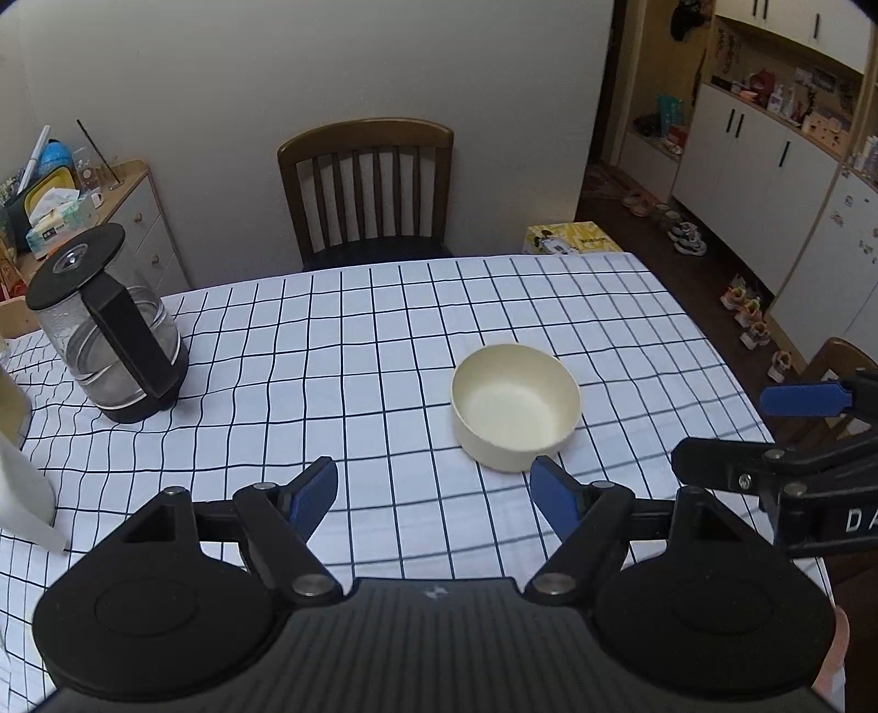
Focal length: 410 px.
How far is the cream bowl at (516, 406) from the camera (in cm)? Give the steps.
True size ≈ 11.8 cm
Edges: (516, 344), (516, 473)
Apparent size = 473 − 344 = 129 px
Depth = focal length × true size ÷ apparent size = 410 × 11.8 ÷ 129 = 37.5 cm
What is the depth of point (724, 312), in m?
1.698
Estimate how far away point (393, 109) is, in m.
0.921
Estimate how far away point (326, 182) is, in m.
1.021
